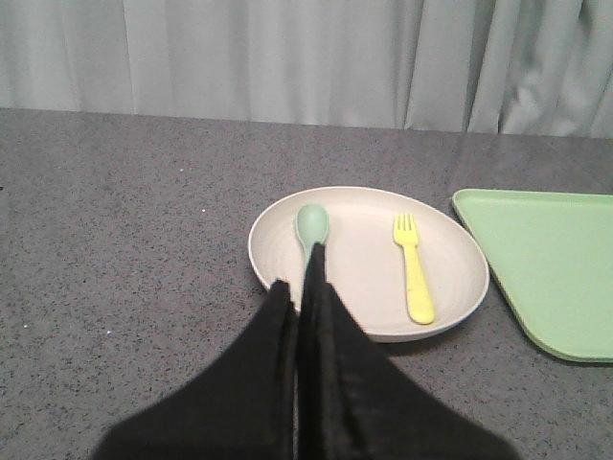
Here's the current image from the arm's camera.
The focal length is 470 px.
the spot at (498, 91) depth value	76.7 cm
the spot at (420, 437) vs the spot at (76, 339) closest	The spot at (420, 437)
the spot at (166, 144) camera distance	67.3 cm
